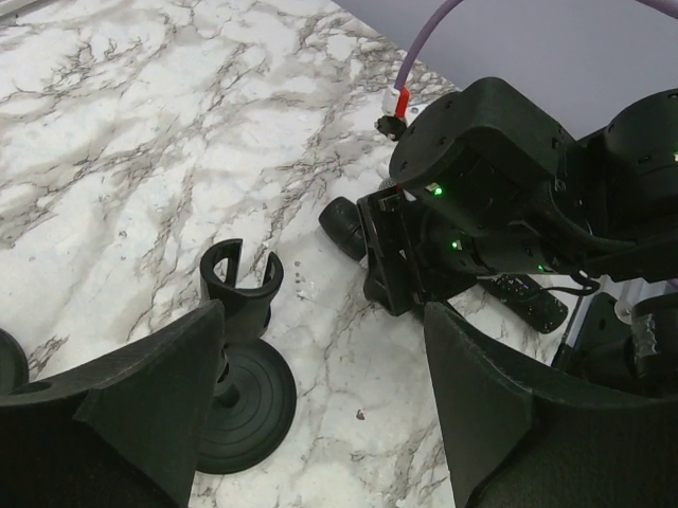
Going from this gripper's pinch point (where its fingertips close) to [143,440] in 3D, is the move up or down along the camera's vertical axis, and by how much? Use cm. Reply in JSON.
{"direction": "down", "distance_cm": 2.0}

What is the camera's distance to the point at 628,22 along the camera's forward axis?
0.456 meters

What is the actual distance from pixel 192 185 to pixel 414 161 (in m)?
0.284

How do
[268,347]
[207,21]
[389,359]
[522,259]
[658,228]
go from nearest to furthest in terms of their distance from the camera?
1. [658,228]
2. [522,259]
3. [268,347]
4. [389,359]
5. [207,21]

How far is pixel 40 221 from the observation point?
37.6cm

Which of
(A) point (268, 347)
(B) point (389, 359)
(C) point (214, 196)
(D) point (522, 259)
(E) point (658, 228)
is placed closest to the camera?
(E) point (658, 228)

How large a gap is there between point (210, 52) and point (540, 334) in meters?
0.513

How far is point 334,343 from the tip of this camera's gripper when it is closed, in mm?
249

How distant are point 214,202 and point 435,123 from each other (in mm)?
273

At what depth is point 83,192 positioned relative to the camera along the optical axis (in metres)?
0.397

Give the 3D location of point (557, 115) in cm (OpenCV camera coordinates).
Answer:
(29.5, -19.6, 56.4)

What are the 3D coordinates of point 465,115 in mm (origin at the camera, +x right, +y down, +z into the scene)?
(59, -69, 199)

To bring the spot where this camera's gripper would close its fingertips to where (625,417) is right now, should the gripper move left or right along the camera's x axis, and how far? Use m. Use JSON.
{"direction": "right", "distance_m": 0.037}

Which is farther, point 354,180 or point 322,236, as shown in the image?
point 354,180

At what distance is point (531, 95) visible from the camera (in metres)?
0.565

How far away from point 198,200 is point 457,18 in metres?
0.420

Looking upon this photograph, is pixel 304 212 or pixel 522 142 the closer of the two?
pixel 522 142

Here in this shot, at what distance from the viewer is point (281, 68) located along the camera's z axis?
1.734ft

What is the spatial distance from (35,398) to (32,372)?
333mm

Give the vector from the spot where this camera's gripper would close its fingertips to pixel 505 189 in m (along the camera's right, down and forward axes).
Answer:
(0.091, -0.054, 0.064)

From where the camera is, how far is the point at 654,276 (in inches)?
7.92

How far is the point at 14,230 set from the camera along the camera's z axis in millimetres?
368

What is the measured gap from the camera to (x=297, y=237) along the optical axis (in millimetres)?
430

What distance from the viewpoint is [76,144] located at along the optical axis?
417mm

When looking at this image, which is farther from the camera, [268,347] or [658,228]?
[268,347]

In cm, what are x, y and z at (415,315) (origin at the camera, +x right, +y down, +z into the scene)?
(7.5, 5.8, 42.3)

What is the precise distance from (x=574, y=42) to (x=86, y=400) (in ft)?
1.993
